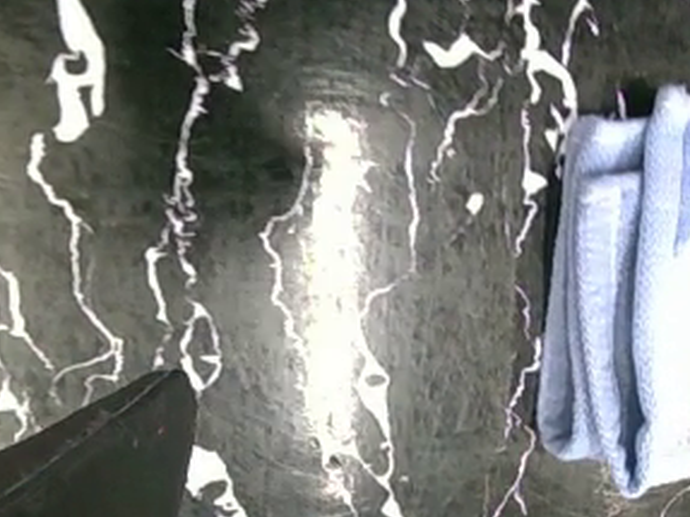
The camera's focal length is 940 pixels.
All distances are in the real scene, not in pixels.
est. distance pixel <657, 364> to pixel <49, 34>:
20.7 centimetres
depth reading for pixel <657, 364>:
29.8 centimetres
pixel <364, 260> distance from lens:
29.6 centimetres
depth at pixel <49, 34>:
26.4 centimetres
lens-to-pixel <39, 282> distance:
27.8 centimetres
